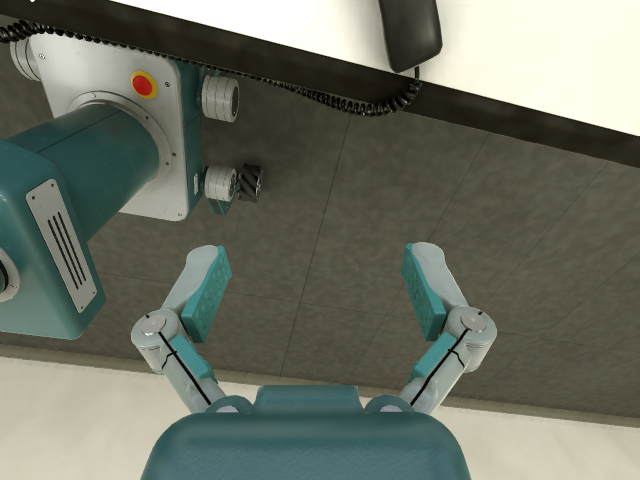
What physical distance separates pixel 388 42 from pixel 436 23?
0.131 ft

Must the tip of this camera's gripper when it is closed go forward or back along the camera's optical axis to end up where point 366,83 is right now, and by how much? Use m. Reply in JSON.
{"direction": "forward", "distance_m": 0.182}

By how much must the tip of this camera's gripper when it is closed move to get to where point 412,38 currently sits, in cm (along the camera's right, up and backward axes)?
(8.0, 17.8, -13.1)

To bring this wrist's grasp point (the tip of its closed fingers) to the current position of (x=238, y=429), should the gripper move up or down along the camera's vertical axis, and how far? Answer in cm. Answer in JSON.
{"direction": "down", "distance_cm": 2.7}

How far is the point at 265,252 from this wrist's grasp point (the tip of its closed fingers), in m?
1.325

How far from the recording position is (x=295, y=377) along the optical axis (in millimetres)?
2160

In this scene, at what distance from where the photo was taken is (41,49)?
0.524 meters

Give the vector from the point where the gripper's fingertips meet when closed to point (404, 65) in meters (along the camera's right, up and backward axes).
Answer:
(0.078, 0.165, -0.147)

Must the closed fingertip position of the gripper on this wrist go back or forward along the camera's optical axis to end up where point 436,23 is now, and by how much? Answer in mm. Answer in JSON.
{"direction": "forward", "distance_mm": 125}

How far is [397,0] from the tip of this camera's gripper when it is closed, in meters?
0.234

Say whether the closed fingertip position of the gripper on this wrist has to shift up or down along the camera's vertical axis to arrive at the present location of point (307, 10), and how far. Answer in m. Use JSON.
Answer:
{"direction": "up", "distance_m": 0.213}

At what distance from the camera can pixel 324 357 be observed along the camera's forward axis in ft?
6.526

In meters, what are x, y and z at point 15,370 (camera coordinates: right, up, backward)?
(-1.890, -0.810, -1.836)

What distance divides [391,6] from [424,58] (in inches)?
2.06

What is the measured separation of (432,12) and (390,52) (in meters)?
0.041

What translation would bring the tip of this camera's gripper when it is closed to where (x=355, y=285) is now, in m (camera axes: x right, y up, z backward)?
(0.188, -0.232, -1.434)

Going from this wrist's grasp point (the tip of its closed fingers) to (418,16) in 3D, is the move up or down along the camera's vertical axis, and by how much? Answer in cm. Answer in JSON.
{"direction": "up", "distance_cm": 18.8}

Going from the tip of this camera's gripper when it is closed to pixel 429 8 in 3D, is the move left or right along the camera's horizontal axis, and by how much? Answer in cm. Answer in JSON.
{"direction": "right", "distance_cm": 9.0}

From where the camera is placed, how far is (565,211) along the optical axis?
126.0cm

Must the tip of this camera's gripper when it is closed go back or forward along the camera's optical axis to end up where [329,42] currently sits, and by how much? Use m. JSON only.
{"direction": "forward", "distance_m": 0.159}
